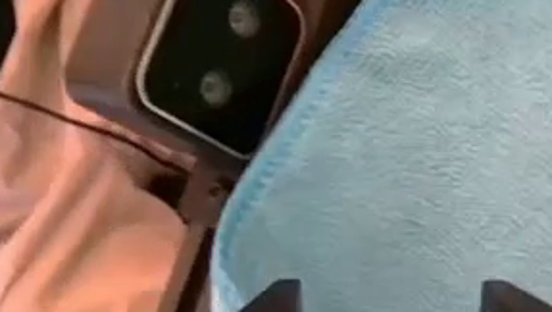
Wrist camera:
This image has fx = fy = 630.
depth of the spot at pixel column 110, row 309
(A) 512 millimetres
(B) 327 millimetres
(A) 512 millimetres
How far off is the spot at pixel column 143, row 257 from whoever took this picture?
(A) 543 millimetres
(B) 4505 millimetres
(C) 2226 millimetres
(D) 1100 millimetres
(A) 543 millimetres
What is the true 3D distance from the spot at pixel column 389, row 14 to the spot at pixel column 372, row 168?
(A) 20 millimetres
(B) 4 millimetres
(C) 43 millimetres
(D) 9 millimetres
(C) 43 millimetres
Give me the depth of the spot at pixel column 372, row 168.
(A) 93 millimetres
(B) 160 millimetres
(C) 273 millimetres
(B) 160 millimetres
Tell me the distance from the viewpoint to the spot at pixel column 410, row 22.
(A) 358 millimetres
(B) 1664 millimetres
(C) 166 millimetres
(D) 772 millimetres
(C) 166 millimetres
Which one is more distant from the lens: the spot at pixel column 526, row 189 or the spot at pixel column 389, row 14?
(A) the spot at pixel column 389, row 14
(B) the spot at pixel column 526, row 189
(A) the spot at pixel column 389, row 14
